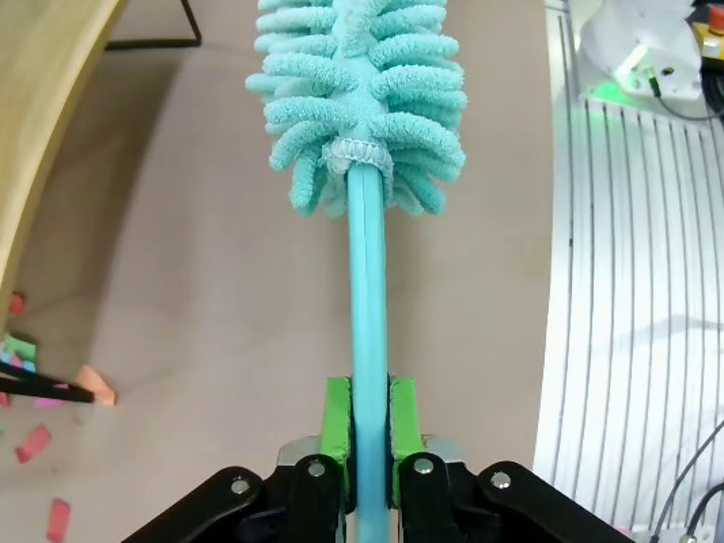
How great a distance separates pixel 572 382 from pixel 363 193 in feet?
1.654

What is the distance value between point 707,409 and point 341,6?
2.158ft

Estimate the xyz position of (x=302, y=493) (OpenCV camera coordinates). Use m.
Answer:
(-0.013, 0.048, 0.099)

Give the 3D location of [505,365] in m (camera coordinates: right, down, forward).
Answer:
(0.124, 0.081, 0.408)

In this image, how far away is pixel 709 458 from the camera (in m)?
0.499

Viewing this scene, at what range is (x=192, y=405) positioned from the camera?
0.400 metres

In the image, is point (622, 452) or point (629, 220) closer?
point (622, 452)

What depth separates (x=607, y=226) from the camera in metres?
0.595

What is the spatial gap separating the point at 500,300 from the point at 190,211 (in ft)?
0.981

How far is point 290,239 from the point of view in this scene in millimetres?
441

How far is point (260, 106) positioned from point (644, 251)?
0.514m

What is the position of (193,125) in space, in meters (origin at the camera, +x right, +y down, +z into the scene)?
(-0.175, -0.151, 0.477)

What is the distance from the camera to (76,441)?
1.273 ft

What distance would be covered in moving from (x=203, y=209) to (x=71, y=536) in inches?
13.64

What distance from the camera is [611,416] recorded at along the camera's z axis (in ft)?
1.727

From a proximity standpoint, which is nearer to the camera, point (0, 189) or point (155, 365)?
point (0, 189)

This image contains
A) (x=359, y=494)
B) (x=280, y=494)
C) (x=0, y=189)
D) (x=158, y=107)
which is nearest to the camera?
(x=280, y=494)

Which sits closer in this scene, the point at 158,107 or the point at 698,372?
the point at 158,107

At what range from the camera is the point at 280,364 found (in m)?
0.410

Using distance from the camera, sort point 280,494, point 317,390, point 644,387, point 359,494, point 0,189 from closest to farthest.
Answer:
point 280,494, point 359,494, point 0,189, point 317,390, point 644,387

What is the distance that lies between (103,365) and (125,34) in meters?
0.406

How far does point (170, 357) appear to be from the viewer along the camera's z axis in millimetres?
411

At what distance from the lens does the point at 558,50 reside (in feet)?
2.220
